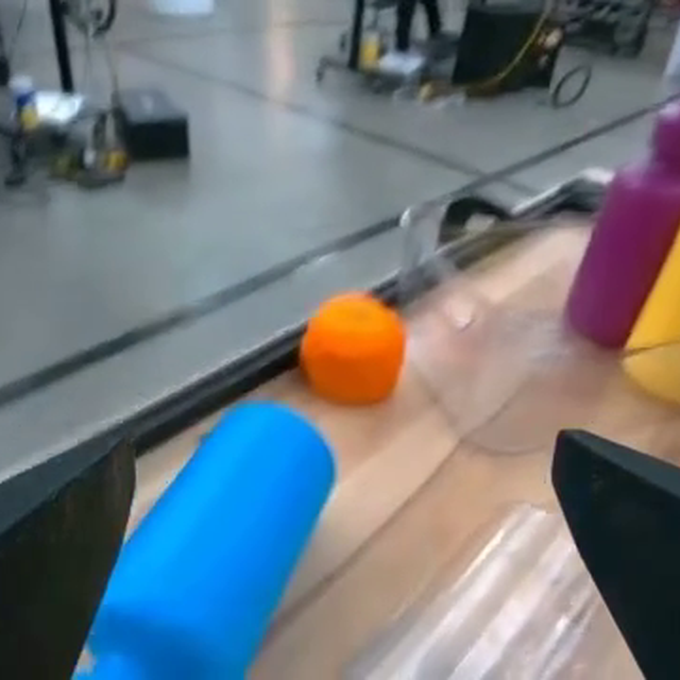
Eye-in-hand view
How far is it from the fingertips to the blue bottle?
A. 28.3 cm B. 81.0 cm C. 47.9 cm D. 16.7 cm
=> D
